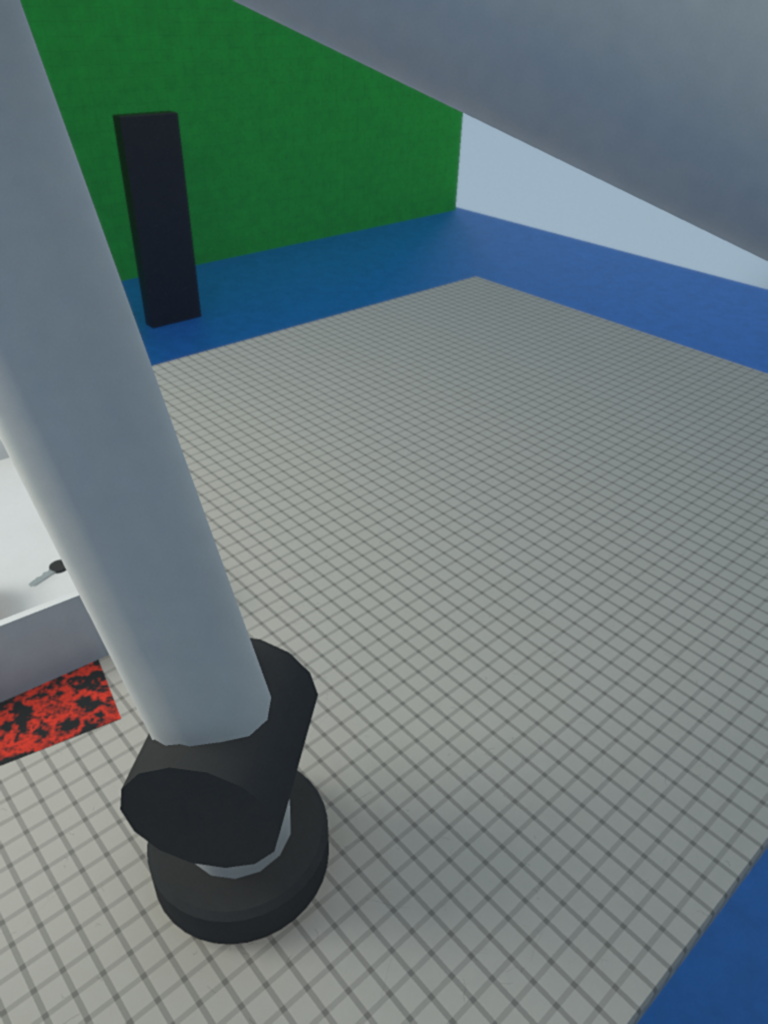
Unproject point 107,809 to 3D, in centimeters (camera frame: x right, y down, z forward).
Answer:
(-19.9, 21.4, 53.7)

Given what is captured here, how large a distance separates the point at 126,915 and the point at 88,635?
0.24 meters

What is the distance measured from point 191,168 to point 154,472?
4.23 meters

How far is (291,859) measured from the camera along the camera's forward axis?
18.62 inches

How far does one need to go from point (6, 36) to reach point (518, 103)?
16.5 centimetres

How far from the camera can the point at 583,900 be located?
492 mm

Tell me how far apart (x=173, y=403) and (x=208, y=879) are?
73.9 centimetres

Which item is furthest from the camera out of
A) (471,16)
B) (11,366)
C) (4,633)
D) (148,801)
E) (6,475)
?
(6,475)

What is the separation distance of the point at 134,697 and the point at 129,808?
0.07 metres

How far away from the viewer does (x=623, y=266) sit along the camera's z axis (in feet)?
14.70

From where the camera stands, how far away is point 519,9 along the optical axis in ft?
0.67

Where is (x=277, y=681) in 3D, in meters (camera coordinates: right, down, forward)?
(-0.063, 0.100, 0.440)

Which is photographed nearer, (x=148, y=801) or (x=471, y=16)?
(x=471, y=16)

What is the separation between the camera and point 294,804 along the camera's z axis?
0.51 m

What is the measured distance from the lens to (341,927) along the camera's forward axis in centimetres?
47.3

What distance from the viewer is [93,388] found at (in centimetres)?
29.0

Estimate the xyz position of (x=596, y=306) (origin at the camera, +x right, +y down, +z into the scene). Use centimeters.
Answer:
(110.3, -106.6, 388.2)

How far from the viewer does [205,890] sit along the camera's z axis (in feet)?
1.49

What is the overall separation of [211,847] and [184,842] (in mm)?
16

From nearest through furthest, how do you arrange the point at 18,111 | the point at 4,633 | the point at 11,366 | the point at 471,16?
the point at 471,16
the point at 18,111
the point at 11,366
the point at 4,633

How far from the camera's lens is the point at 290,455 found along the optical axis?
0.95 metres

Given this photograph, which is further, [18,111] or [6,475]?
[6,475]
